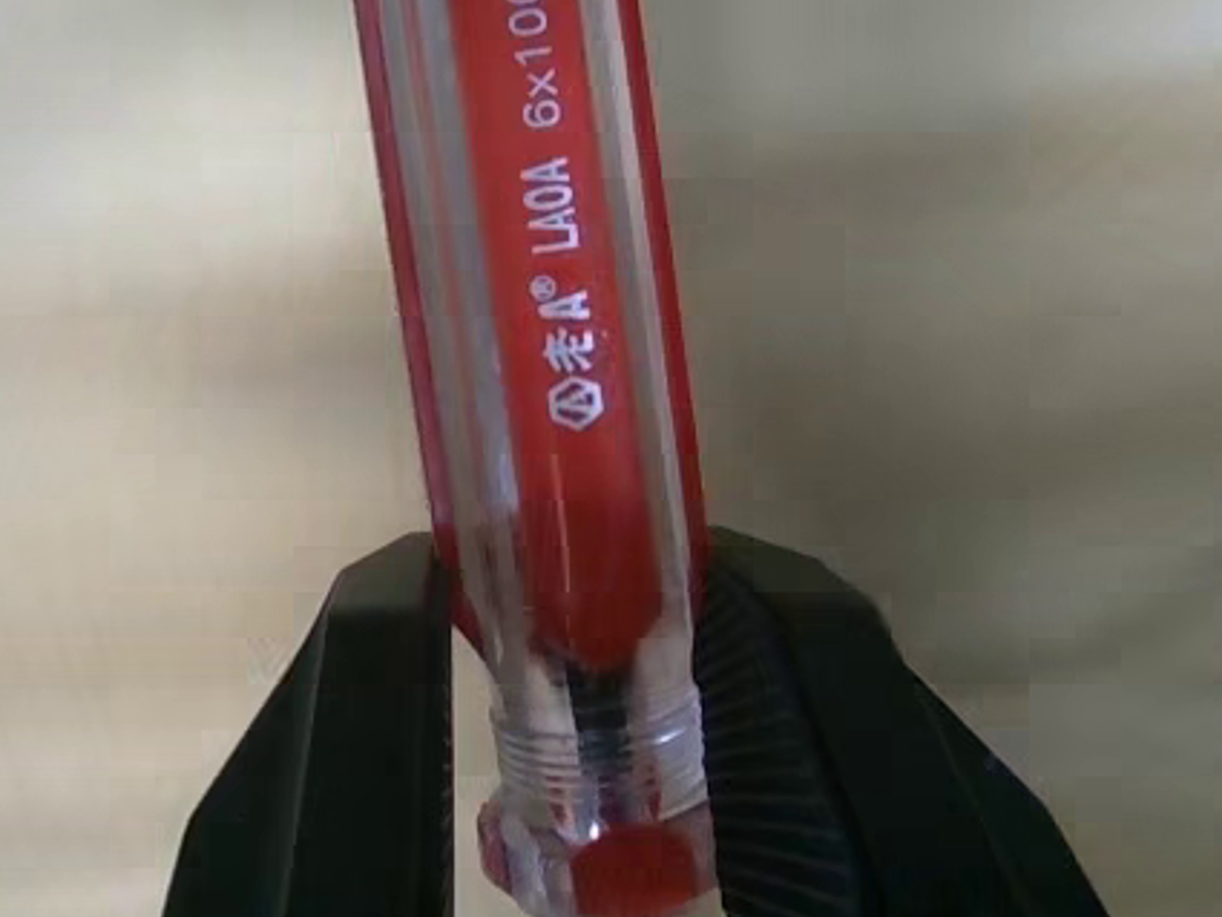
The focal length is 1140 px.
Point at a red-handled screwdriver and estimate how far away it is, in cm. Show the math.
Position in the image: (533, 309)
Endpoints: (433, 501), (698, 464)
Size in the image = √((698 - 433)² + (501 - 464)²) = 268 px
Actual size ≈ 2.1 cm
Depth = focal length × actual size / size in the image = 1140 × 2.1 / 268 = 8.9 cm
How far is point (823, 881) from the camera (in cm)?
6.4
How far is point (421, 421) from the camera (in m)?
0.093
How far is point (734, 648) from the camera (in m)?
0.081
